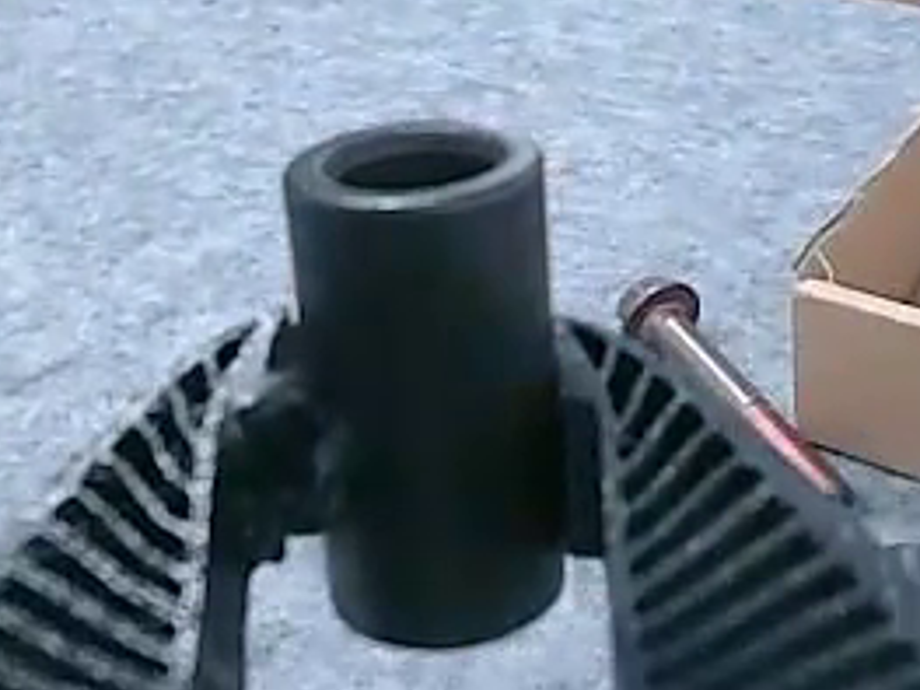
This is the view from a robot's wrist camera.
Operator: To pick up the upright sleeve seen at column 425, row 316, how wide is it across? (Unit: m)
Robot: 0.019 m
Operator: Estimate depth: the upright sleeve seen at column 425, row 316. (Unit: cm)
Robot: 11.5 cm
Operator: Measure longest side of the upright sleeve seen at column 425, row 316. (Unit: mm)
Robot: 41 mm
